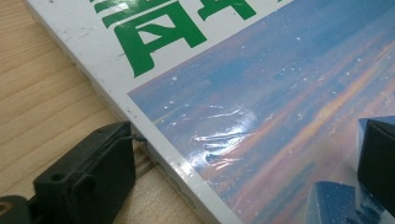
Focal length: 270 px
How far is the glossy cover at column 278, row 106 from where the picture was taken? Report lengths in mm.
98

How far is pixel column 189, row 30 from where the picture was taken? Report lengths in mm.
120

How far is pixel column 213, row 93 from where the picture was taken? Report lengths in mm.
103

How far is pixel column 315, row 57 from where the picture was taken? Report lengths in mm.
121

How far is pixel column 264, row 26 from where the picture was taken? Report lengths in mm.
127

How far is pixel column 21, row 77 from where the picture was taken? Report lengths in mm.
118

